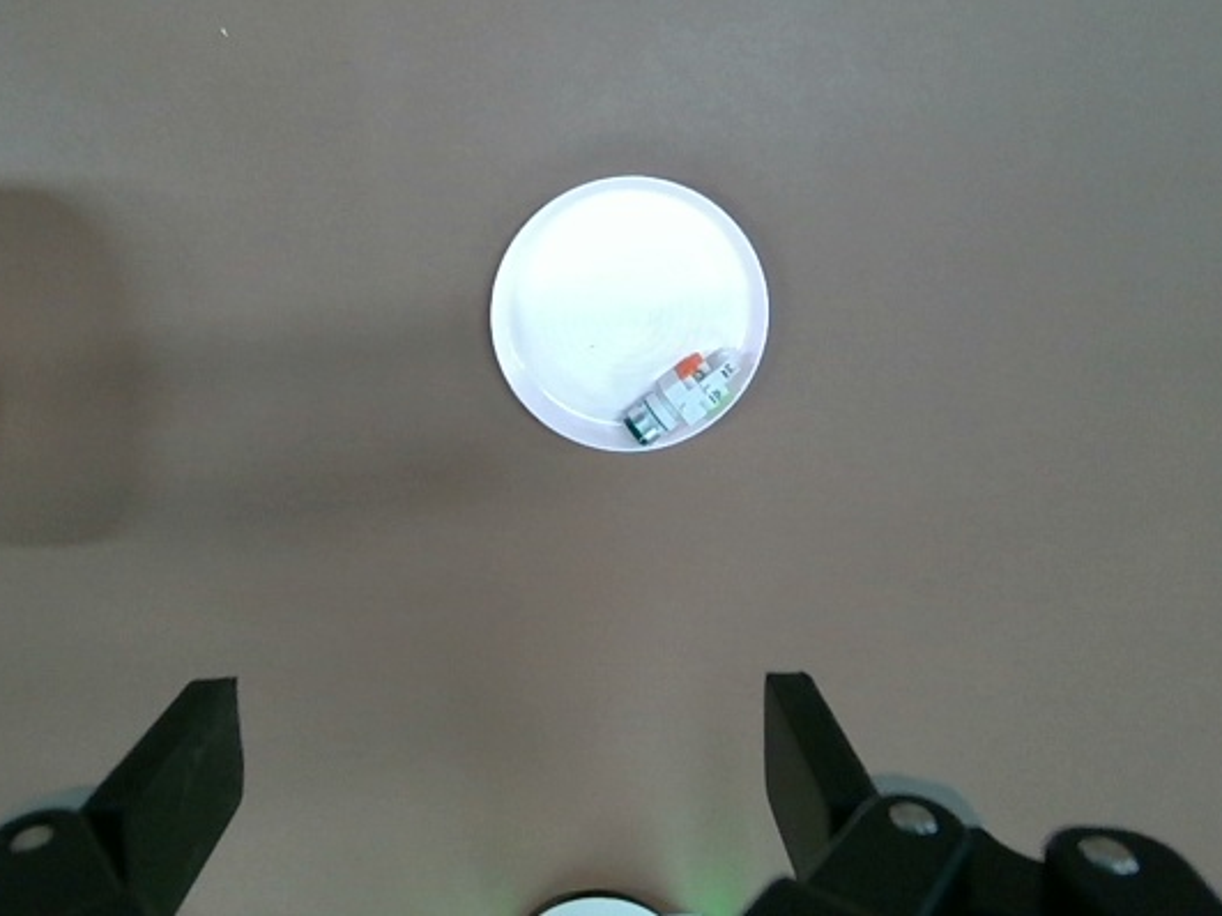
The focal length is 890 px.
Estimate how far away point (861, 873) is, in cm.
9.4
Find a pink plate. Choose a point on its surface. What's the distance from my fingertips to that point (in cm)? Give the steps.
Where the fingertips would meet: at (503, 691), depth ≈ 16.4 cm
Pink plate: at (606, 281), depth ≈ 60.1 cm
Forward = object depth − fingertip depth = 60.1 − 16.4 = 43.7 cm
Right of the fingertips ≈ 4.1 cm
Down from the fingertips ≈ -11.7 cm
Straight-line distance = √(forward² + right² + down²) = √(43.7² + 4.1² + (-11.7)²) = 45.4 cm
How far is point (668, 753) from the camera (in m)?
0.676
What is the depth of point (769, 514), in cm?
63.7
